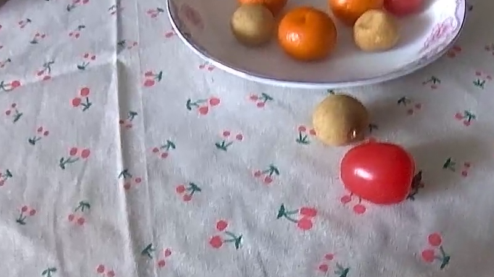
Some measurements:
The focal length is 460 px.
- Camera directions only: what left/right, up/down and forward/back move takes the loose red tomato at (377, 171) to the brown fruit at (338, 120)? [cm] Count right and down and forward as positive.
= -1.6, -2.6, 1.5
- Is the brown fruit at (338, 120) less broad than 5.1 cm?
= yes
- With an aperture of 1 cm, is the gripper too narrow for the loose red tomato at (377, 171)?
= yes
